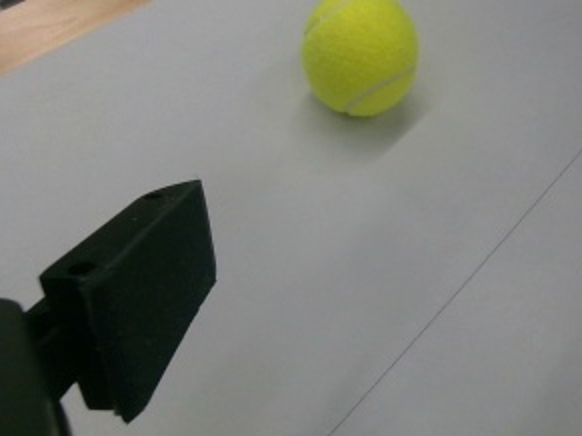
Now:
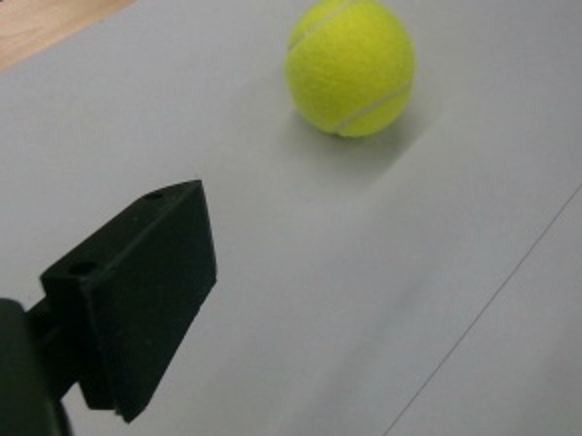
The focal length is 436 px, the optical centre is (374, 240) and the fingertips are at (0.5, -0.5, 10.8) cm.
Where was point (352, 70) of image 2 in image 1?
[362, 51]
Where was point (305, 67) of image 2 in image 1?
[319, 48]
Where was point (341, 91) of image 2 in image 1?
[351, 70]
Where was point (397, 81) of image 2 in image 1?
[402, 62]
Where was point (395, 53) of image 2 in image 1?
[400, 37]
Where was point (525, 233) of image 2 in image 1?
[516, 205]
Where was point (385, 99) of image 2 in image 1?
[391, 79]
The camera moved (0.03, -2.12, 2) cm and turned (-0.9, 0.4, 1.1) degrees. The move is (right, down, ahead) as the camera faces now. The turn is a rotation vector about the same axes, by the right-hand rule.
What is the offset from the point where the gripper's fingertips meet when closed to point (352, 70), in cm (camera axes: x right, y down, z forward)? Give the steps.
Same point in image 1: (362, 51)
Lens distortion: small
With the camera's turn undone = (362, 51) rotated by (0.9, -0.4, -1.1) degrees = (355, 43)
Disparity in y = 43 - 70 = -27 px
Pixels from centre = 43 - 240 = -197 px
Depth = (focal length * move down - pixels from centre * move ahead) / disparity = (436 * (-2.12) - (-197) * 2) / (-27) = (-924.32 - (-394)) / (-27) = -530.32 / (-27) = 19.6 cm
Right of the camera = (x - centre x) * depth / focal length = (352 - 374) * 19.6 / 436 = -1.0 cm
Down from the camera = (y - centre y) * depth / focal length = (70 - 240) * 19.6 / 436 = -7.6 cm
From the fingertips = (right, down, depth) - fingertips = (-1.0, -7.6, 19.6) - (0.5, -0.5, 10.8) = (-1.5, -7.1, 8.8) cm
Between the fingers? no
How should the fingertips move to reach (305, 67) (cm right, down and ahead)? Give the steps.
Same point in image 1: (319, 48)
Lens distortion: small
With the camera's turn undone = (319, 48) rotated by (0.9, -0.4, -1.1) degrees = (312, 41)
Disparity in y = 41 - 67 = -26 px
Pixels from centre = 41 - 240 = -199 px
Depth = (focal length * move down - pixels from centre * move ahead) / disparity = (436 * (-2.12) - (-199) * 2) / (-26) = (-924.32 - (-398)) / (-26) = -526.32 / (-26) = 20.2 cm
Right of the camera = (x - centre x) * depth / focal length = (305 - 374) * 20.2 / 436 = -3.2 cm
Down from the camera = (y - centre y) * depth / focal length = (67 - 240) * 20.2 / 436 = -8.0 cm
From the fingertips = (right, down, depth) - fingertips = (-3.2, -8.0, 20.2) - (0.5, -0.5, 10.8) = (-3.7, -7.5, 9.4) cm
Between the fingers? no
